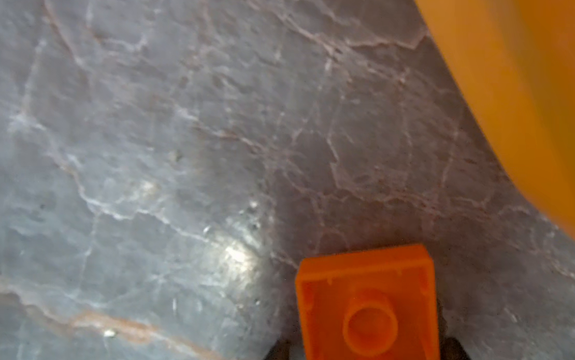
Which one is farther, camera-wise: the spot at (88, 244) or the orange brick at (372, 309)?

The spot at (88, 244).

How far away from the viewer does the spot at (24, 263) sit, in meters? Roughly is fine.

0.11 m.

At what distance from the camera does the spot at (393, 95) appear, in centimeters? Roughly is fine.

8 cm.

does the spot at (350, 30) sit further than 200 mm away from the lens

No.

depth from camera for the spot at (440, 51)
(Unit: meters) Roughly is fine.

0.08 m.

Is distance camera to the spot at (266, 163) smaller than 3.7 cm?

No.

